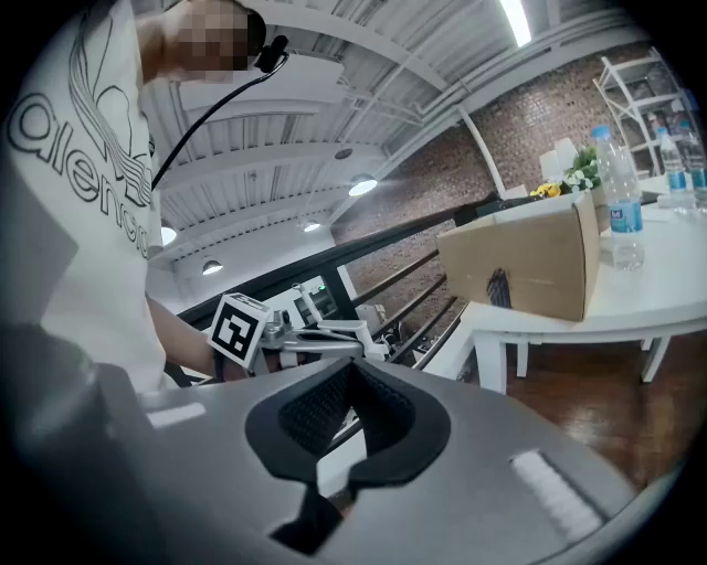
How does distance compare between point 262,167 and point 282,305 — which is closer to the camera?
point 262,167

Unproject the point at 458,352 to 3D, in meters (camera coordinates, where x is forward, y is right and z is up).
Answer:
(0.920, 0.674, -0.472)

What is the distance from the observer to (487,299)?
22.9cm

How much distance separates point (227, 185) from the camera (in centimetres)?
205.2

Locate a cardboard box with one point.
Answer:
(520, 267)

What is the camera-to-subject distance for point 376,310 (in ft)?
14.431

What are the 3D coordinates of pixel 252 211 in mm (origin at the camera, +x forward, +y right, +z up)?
(3009, -2101, 1409)

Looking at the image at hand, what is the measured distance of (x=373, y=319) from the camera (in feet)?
14.170

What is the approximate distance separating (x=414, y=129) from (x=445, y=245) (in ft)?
10.874

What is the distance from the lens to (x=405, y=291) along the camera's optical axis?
384.8cm

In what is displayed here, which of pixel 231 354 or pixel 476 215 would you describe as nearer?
pixel 231 354

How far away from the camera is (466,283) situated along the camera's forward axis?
26.3 cm

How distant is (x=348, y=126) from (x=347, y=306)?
269.0 cm

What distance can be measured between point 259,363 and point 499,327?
1.056 ft

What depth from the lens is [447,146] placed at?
1973mm

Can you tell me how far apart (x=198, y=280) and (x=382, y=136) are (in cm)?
520.5

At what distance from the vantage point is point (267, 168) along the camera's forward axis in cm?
213.2

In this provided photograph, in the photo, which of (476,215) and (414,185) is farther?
(414,185)
